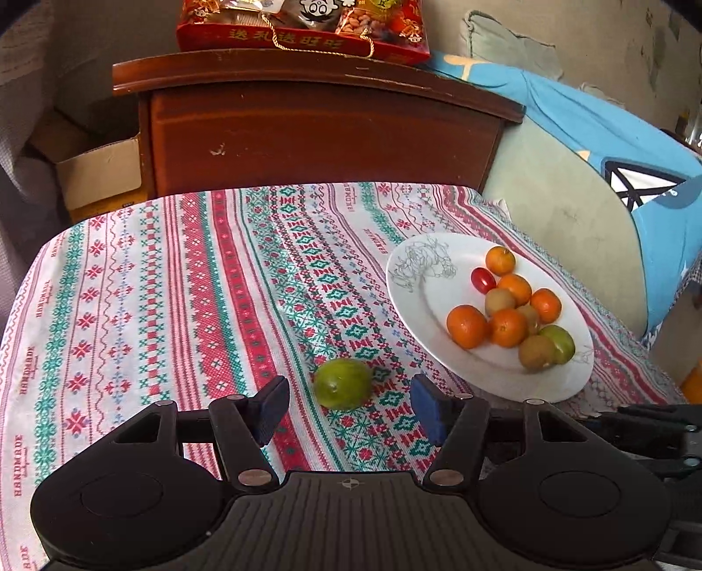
Kindly provide the distance between the spot at pixel <496, 366> and the spot at pixel <299, 373>. (in cm) Round it. Leave out the unit. 14
Distance from the spot at pixel <374, 125> to the spot at pixel <473, 53> in cm? Round it. Leave out the unit. 43
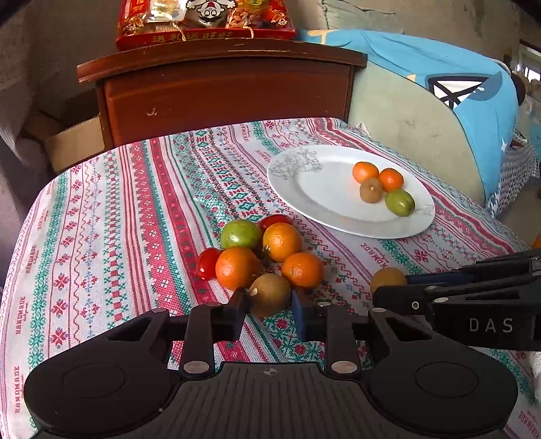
Kindly provide the distance between the spot at pixel <98, 235> and the spot at pixel <206, 354>. (in cm) Round it. Leave out the unit. 21
Distance from the spot at pixel <79, 297> to the spot at pixel <428, 90> in cm? Round it. Leave out the unit. 52
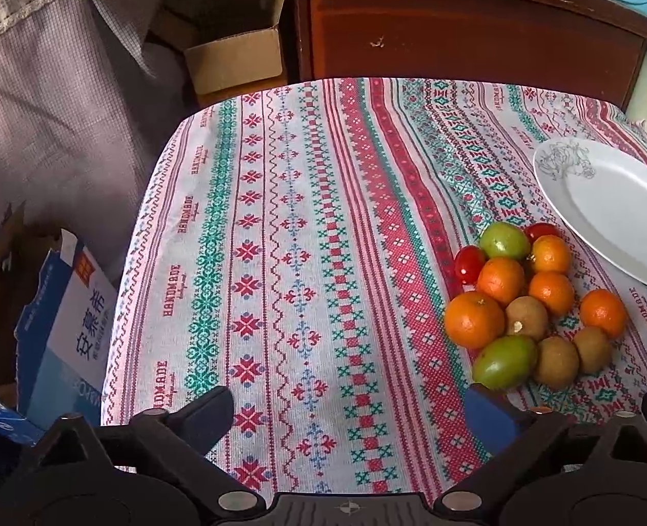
Kindly provide the distance between the spot at pixel <575, 161> and the spot at pixel <589, 215>. (in cm) Round it. Leave out the unit. 8
Distance from the spot at pixel <105, 147> to the spot at pixel <438, 99> in cm? Round it. Leave out the unit. 39
